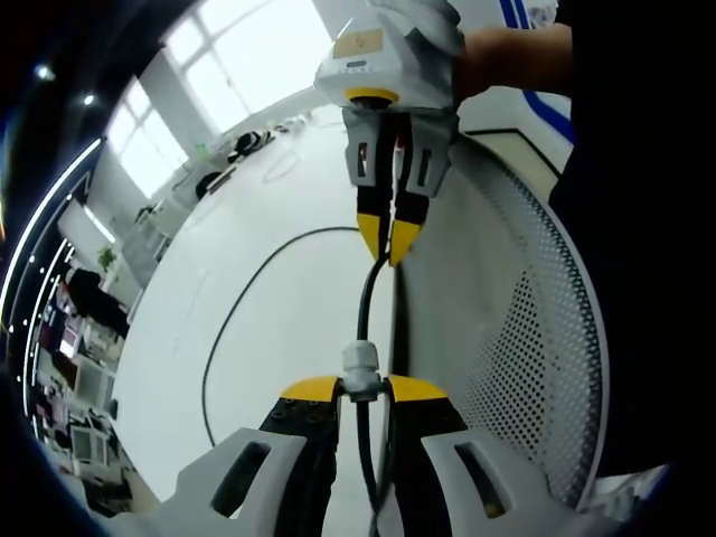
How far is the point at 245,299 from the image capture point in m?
0.473

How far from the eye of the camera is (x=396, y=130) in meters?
0.154

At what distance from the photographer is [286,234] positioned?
55.8 centimetres

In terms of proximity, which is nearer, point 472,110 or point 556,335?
point 556,335

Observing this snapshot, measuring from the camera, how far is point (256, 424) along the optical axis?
0.969ft

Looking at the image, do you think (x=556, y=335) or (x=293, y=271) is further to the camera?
(x=293, y=271)

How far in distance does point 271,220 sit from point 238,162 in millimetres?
1023

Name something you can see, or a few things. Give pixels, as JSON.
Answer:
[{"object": "white perforated panel", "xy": [509, 336]}, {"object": "black cable", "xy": [365, 300]}, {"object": "white cable gland", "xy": [359, 367]}]

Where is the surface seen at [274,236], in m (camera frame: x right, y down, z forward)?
(-0.223, -0.089, 0.573)

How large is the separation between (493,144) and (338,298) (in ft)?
7.462

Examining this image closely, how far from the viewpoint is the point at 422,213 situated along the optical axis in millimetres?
161

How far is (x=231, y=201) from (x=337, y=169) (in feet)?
1.745

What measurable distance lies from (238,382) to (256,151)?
56.78 inches

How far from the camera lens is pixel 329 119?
1.152 meters

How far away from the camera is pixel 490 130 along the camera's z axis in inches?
74.94

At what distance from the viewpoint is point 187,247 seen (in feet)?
2.648

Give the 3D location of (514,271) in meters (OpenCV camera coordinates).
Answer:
(0.096, 0.000, 0.128)

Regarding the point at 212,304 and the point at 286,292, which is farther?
the point at 212,304
